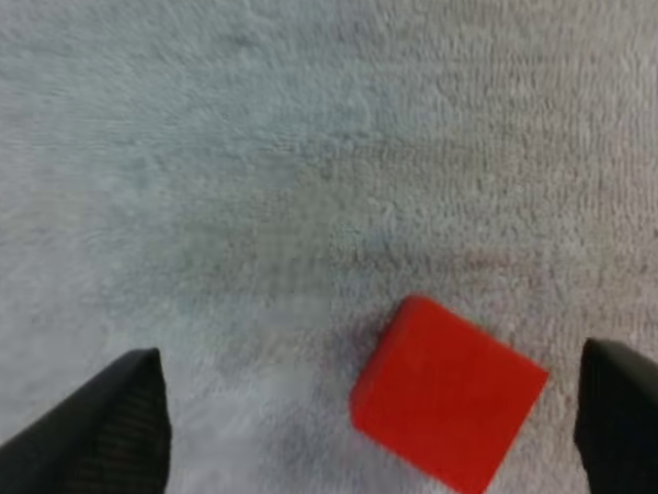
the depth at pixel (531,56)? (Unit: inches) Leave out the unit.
8.7
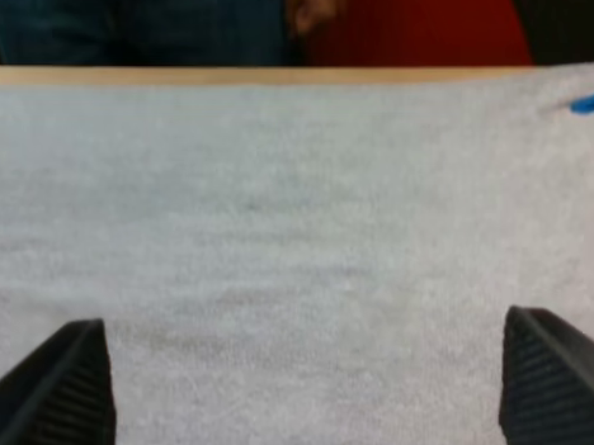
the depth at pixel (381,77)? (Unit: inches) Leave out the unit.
29.2
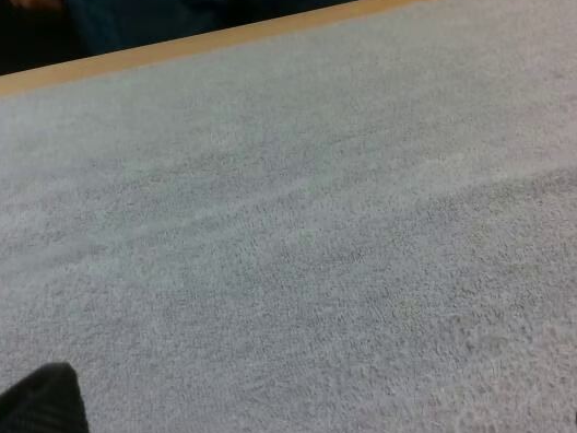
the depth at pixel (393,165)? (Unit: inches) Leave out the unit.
17.1
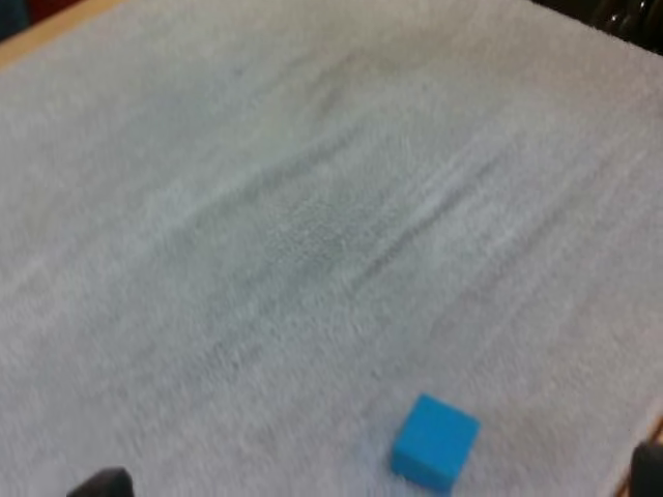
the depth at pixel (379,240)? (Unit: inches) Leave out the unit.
17.3
